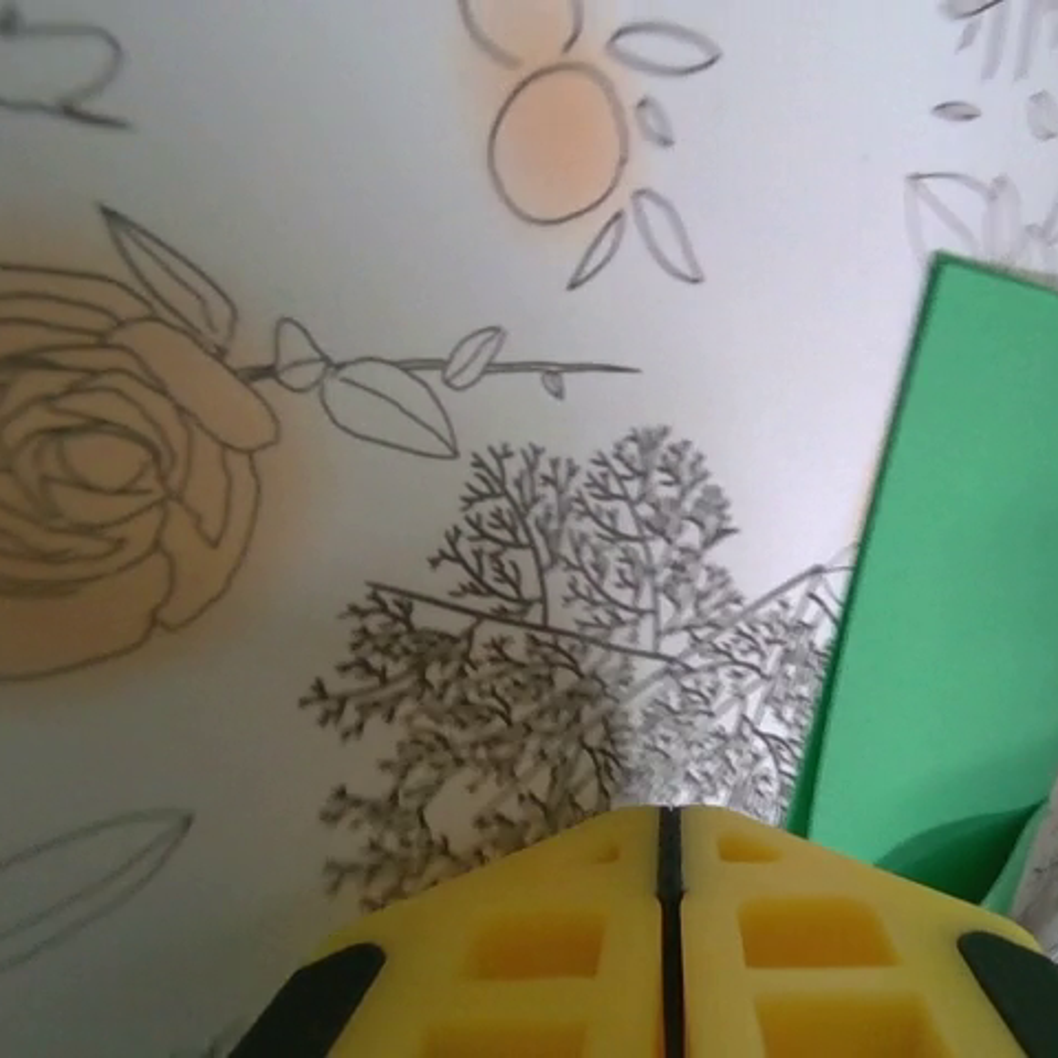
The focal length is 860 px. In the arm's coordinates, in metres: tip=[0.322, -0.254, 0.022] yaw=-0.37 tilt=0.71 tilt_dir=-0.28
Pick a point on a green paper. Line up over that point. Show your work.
Green paper: at (1045, 406)
Where the gripper would land: (632, 813)
Error right in the image ≈ 0.079 m
Error up in the image ≈ 0.033 m
Image right, in the arm's axes = (cos(yaw), sin(yaw)) = (cos(-0.37), sin(-0.37)) = (0.932, -0.362)
Image up, in the arm's axes = (-sin(yaw), cos(yaw)) = (0.362, 0.932)
Move = error right × image right + error up × image up = 0.079 × (0.932, -0.362) + 0.033 × (0.362, 0.932) = (0.086, 0.002) m
New position = tip + move = (0.322, -0.254) + (0.086, 0.002) = (0.408, -0.252) m
Distance to move = √(0.086² + 0.002²) = 0.086 m
Lined up before the move (within 0.02 m)? 0.086 ≥ 0.02, so no
